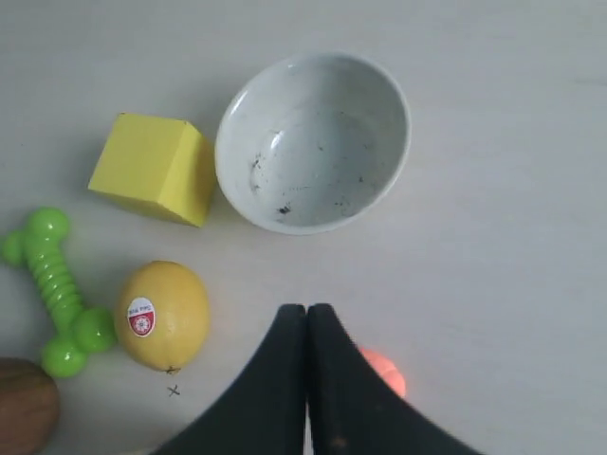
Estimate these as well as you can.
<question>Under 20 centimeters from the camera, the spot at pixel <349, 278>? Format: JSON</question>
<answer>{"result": false}</answer>
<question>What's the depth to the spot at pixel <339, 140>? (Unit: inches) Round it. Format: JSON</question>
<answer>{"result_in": 13}</answer>
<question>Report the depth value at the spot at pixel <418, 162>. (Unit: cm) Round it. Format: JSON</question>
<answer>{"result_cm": 32}</answer>
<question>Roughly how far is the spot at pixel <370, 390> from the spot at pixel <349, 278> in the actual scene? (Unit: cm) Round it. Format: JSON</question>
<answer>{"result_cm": 24}</answer>
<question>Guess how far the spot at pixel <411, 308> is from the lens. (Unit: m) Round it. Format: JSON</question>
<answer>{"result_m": 0.29}</answer>
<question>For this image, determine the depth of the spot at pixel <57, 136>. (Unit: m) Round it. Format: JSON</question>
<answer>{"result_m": 0.43}</answer>
